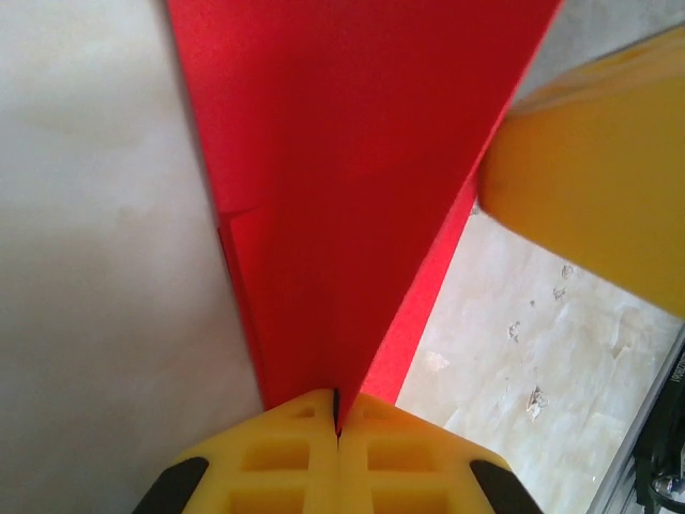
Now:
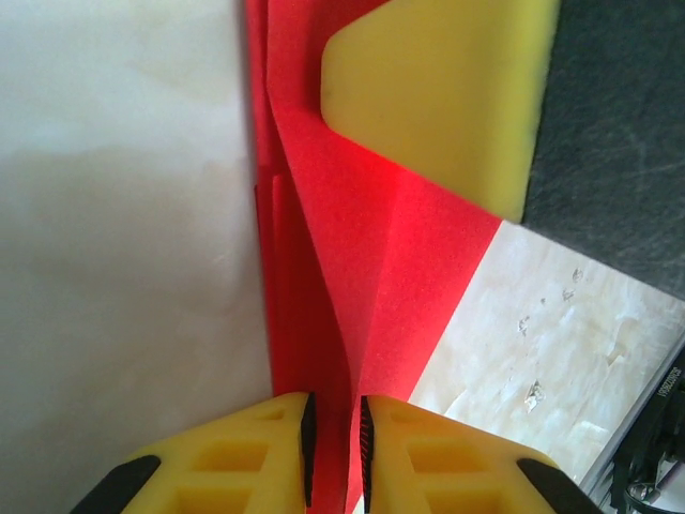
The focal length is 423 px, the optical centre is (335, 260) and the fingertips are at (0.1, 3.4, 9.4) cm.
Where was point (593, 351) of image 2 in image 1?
[596, 346]
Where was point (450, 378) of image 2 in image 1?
[438, 399]
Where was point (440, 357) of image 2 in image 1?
[423, 377]
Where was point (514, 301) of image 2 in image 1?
[500, 308]
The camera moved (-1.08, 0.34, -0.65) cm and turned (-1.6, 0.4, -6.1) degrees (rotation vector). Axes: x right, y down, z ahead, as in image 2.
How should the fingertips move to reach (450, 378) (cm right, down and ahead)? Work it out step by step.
In image 1: (438, 399)
Lens distortion: small
Corrected for the turn = (438, 399) rotated by (1.6, -0.4, 6.1) degrees = (419, 396)
Parallax in x = 419 - 450 = -31 px
Pixels from centre = 419 - 335 = 84 px
Depth = (focal length × move right - pixels from centre × move ahead) / parallax = (423 × (-1.08) - 84 × (-0.65)) / (-31) = (-456.84 - (-54.6)) / (-31) = -402.24 / (-31) = 13.0 cm
Right of the camera = (x - centre x) × depth / focal length = (450 - 335) × 13.0 / 423 = 3.5 cm
Down from the camera = (y - centre y) × depth / focal length = (378 - 260) × 13.0 / 423 = 3.6 cm
From the fingertips = (right, down, depth) - fingertips = (3.5, 3.6, 13.0) - (0.1, 3.4, 9.4) = (3.4, 0.2, 3.6) cm
Between the fingers? no
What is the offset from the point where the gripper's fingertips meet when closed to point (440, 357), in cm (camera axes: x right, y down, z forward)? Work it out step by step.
In image 1: (423, 377)
Lens distortion: small
Corrected for the turn = (423, 377) rotated by (1.6, -0.4, 6.1) degrees = (407, 373)
Parallax in x = 407 - 440 = -33 px
Pixels from centre = 407 - 335 = 72 px
Depth = (focal length × move right - pixels from centre × move ahead) / parallax = (423 × (-1.08) - 72 × (-0.65)) / (-33) = (-456.84 - (-46.8)) / (-33) = -410.04 / (-33) = 12.4 cm
Right of the camera = (x - centre x) × depth / focal length = (440 - 335) × 12.4 / 423 = 3.1 cm
Down from the camera = (y - centre y) × depth / focal length = (357 - 260) × 12.4 / 423 = 2.8 cm
From the fingertips = (right, down, depth) - fingertips = (3.1, 2.8, 12.4) - (0.1, 3.4, 9.4) = (3.0, -0.6, 3.0) cm
Between the fingers? no
